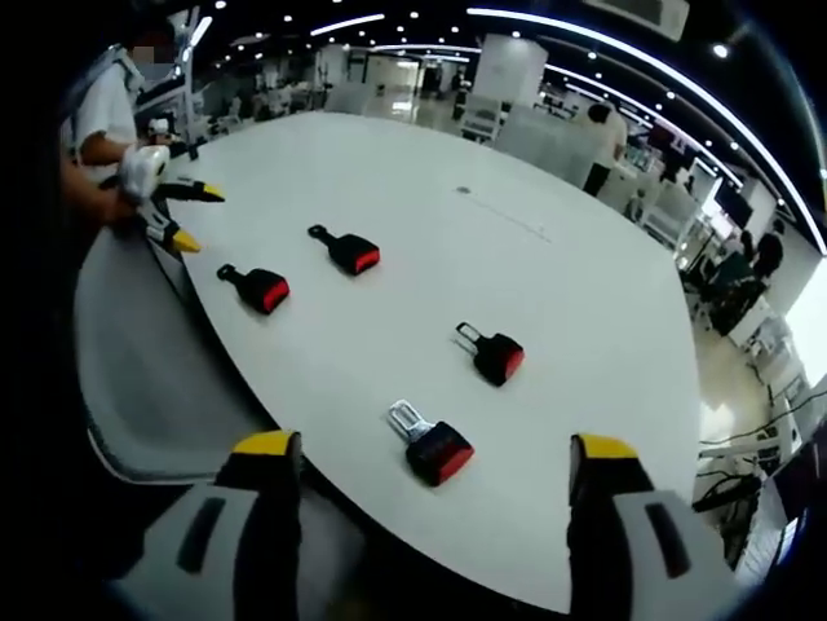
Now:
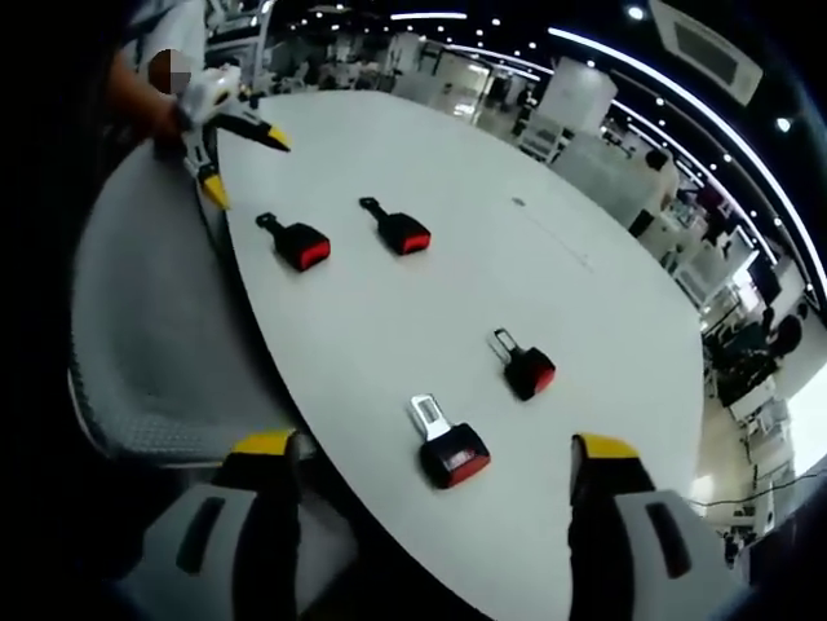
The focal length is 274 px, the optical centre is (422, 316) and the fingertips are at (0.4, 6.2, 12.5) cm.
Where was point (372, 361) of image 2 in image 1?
[347, 381]
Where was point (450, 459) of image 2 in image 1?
[436, 457]
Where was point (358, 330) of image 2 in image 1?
[329, 356]
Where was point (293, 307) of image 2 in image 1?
[268, 349]
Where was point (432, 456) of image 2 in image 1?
[418, 457]
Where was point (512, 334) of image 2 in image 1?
[474, 326]
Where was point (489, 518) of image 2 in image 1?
[486, 504]
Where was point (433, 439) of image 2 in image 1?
[416, 441]
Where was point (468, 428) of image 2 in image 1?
[446, 426]
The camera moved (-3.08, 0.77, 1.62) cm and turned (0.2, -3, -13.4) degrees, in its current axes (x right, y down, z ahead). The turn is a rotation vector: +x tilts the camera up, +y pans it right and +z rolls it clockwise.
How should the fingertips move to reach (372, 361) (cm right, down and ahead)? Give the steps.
Same point in image 1: (347, 381)
Lens distortion: too large to triangulate
Depth: about 26.4 cm
Right of the camera = (x - centre x) * depth / focal length = (372 - 422) * 26.4 / 274 = -4.8 cm
Down from the camera = (y - centre y) * depth / focal length = (361 - 316) * 26.4 / 274 = 4.3 cm
Offset = (right, down, depth) - fingertips = (-4.8, 4.3, 26.4) - (0.4, 6.2, 12.5) = (-5.2, -1.9, 13.9) cm
Between the fingers? no
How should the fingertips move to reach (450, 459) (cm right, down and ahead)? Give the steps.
Same point in image 1: (436, 457)
Lens distortion: too large to triangulate
Depth: about 20.0 cm
Right of the camera: about 2.3 cm
Down from the camera: about 11.6 cm
Offset = (right, down, depth) - fingertips = (2.3, 11.6, 20.0) - (0.4, 6.2, 12.5) = (1.9, 5.4, 7.5) cm
Between the fingers? no
